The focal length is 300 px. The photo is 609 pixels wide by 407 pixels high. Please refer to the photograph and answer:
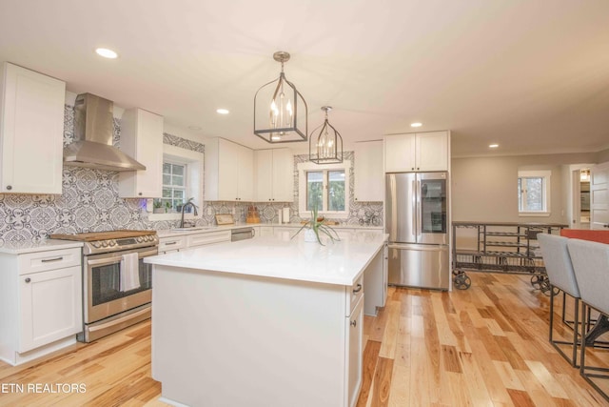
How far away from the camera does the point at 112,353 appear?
2.44 meters

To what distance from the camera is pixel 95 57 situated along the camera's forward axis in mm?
2223

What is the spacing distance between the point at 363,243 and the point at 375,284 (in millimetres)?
837

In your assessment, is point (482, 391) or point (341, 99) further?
point (341, 99)

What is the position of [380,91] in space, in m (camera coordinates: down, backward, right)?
(-1.06, -2.85, 0.71)

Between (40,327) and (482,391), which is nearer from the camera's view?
(482,391)

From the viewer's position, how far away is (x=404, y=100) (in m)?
3.09

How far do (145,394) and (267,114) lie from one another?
114 inches

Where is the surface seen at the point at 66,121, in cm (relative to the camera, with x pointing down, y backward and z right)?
(-80, -294, -232)

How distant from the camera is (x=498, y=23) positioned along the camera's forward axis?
1.79 m

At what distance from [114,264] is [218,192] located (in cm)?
207

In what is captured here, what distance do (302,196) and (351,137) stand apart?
1.55 metres

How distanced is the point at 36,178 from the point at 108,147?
2.29ft

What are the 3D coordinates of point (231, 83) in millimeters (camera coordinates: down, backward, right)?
(-1072, -2695, -651)

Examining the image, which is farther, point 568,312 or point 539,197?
point 539,197

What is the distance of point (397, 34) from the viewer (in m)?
1.91

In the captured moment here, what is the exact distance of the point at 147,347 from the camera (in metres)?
2.55

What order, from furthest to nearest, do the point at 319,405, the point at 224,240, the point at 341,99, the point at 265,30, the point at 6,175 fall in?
the point at 224,240, the point at 341,99, the point at 6,175, the point at 265,30, the point at 319,405

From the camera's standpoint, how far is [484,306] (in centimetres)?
362

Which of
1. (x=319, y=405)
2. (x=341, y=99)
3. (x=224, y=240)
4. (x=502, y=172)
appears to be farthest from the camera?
(x=502, y=172)

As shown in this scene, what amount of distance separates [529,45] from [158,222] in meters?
4.20

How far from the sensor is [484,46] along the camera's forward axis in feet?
6.70

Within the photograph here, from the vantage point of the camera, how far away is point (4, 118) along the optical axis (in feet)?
7.54
